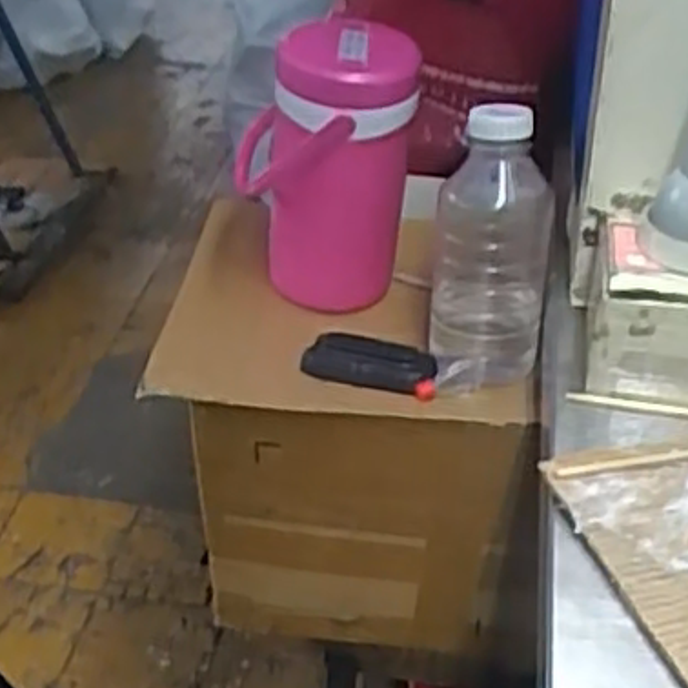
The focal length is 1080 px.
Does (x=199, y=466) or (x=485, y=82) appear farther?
(x=485, y=82)

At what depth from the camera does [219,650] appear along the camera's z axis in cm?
156.9

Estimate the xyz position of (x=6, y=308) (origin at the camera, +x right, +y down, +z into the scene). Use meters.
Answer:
(-0.728, -0.076, 2.341)

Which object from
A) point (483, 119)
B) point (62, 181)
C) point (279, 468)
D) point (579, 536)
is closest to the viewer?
point (579, 536)

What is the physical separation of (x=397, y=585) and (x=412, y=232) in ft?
1.169

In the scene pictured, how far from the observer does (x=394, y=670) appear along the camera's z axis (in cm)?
107.8

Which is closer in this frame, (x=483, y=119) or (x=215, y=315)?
(x=483, y=119)

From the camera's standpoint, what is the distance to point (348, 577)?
98.6 cm

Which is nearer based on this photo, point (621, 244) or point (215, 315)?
point (621, 244)

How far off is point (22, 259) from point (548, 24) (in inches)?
66.20

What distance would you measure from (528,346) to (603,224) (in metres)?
0.149

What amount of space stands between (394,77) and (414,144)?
0.252m

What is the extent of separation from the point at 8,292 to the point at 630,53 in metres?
1.866

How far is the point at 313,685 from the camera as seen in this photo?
59.56 inches

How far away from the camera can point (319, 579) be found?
99.6 cm

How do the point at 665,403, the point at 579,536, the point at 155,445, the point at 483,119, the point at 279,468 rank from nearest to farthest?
1. the point at 579,536
2. the point at 665,403
3. the point at 483,119
4. the point at 279,468
5. the point at 155,445

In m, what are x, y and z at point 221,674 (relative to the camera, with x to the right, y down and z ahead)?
(-0.179, 0.481, 1.552)

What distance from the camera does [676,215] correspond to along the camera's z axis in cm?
73.6

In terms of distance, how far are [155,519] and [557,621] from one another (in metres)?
1.318

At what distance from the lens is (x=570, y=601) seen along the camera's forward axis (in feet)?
1.933

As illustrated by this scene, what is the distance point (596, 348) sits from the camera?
2.373 ft

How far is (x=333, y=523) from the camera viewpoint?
952 millimetres

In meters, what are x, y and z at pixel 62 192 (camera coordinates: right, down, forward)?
(-0.695, -0.374, 2.699)
